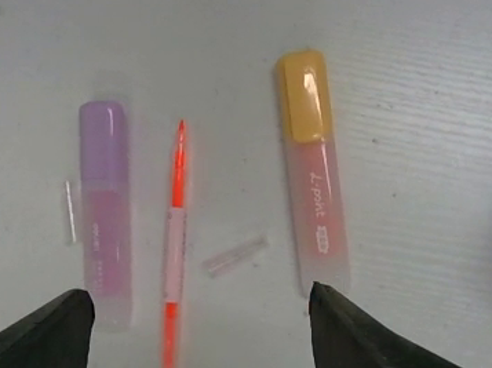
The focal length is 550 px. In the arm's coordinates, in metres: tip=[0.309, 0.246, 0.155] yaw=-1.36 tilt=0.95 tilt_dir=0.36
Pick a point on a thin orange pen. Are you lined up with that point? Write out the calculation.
Thin orange pen: at (175, 251)
Where the gripper would land if it went straight down: (260, 282)
Error right in the picture ≈ -0.043 m
Error up in the picture ≈ 0.016 m
Picture right, in the arm's axes = (cos(yaw), sin(yaw)) = (cos(-1.36), sin(-1.36)) = (0.209, -0.978)
Picture up, in the arm's axes = (-sin(yaw), cos(yaw)) = (0.978, 0.209)
Move = error right * picture right + error up * picture up = -0.043 * (0.209, -0.978) + 0.016 * (0.978, 0.209) = (0.007, 0.045) m
Target = tip + move = (0.309, 0.246) + (0.007, 0.045) = (0.316, 0.291) m
Length of the move = sqrt(0.007^2 + 0.045^2) = 0.046 m
Lined up (within 0.02 m)? 0.046 >= 0.02, so no
